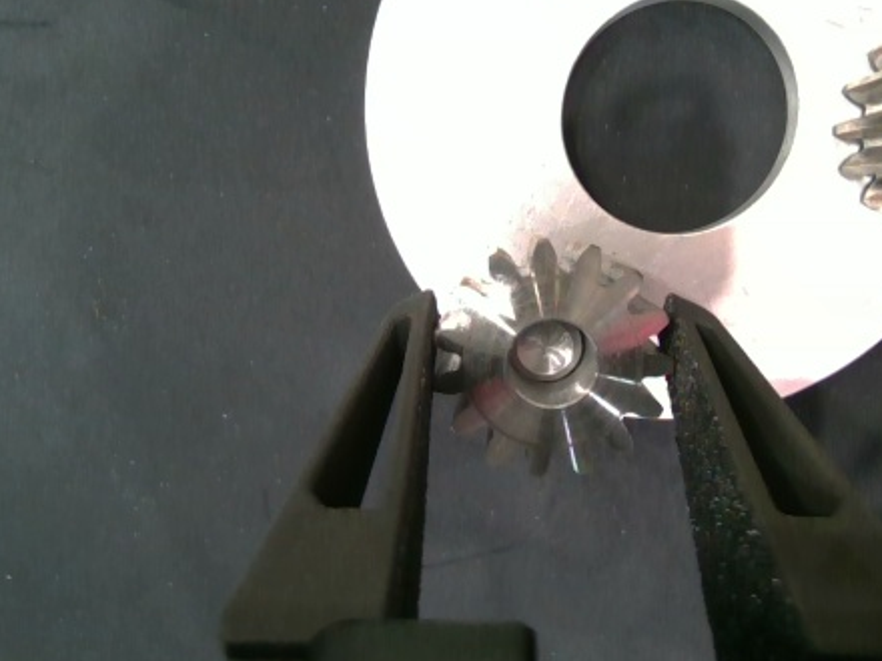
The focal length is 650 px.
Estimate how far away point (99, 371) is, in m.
0.167
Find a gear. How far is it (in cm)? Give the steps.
Position in the image: (548, 357)
Opposite edges: (441, 353), (663, 362)
Apparent span = √((663 − 441)² + (362 − 353)²) = 222 px
Physical span ≈ 3.9 cm
Depth = focal length × physical span ÷ apparent span = 650 × 3.9 ÷ 222 = 11.4 cm
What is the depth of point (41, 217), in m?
0.159
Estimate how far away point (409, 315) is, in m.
0.109
